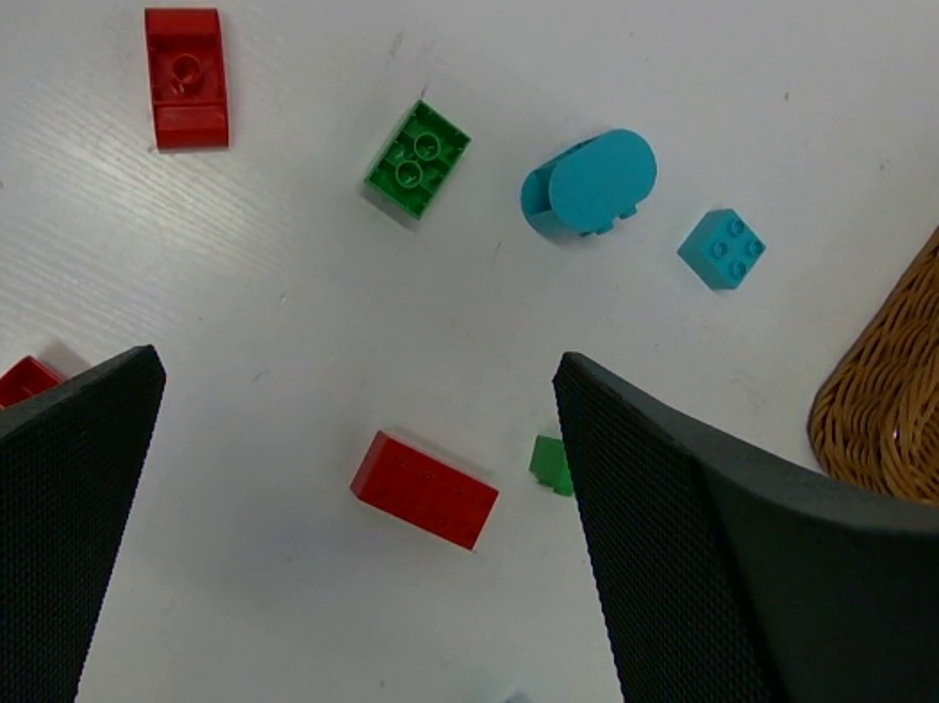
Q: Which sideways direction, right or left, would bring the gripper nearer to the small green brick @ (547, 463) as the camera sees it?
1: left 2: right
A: 2
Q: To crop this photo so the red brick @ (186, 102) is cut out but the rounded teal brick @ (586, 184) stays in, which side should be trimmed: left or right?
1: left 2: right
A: 1
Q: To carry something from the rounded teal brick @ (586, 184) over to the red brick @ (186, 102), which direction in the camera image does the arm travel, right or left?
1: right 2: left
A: 2
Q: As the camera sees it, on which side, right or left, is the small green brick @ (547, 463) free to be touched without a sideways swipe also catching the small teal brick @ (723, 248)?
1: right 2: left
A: 2
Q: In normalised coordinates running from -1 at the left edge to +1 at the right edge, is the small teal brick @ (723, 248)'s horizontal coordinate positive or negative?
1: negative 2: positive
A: 2
